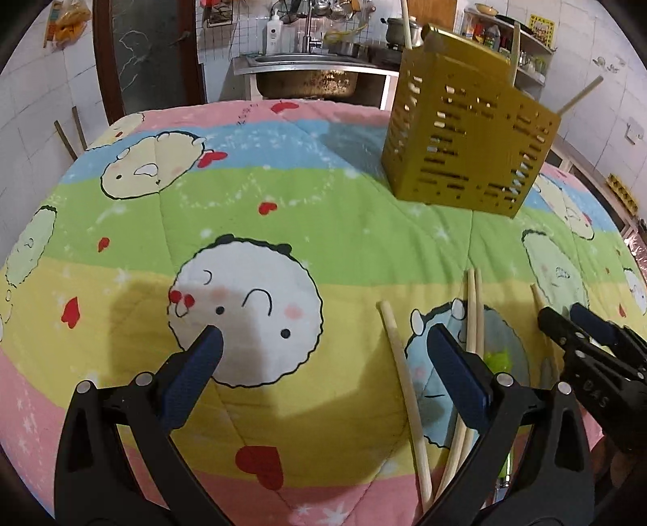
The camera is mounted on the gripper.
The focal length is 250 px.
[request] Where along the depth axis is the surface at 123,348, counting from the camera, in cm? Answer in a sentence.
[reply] The camera is separated from the surface at 123,348 by 10 cm.
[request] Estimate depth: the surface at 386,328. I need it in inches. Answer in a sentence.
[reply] The surface at 386,328 has a depth from the camera of 5 in.
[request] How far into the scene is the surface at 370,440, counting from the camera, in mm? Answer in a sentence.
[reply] The distance between the lens and the surface at 370,440 is 95 mm.
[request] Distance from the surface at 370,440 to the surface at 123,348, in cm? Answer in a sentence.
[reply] The real-world distance between the surface at 123,348 and the surface at 370,440 is approximately 15 cm.
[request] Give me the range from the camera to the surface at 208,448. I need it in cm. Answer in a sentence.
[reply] From where the picture was taken, the surface at 208,448 is about 8 cm away.
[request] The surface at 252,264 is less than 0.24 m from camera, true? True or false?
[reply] true
